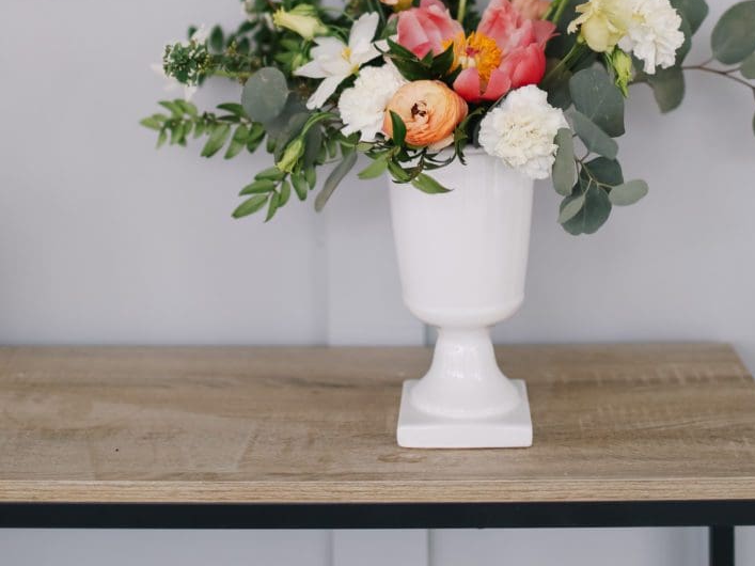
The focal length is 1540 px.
Query: How broad is the coral peony flower at (501, 52) in metres? Number only.
Result: 0.074
Query: How broad is the white carnation at (522, 131) in metres? Number only.
Result: 0.063
Query: How broad is the white ceramic urn vase at (465, 302) in metres? Number only.
Result: 0.087
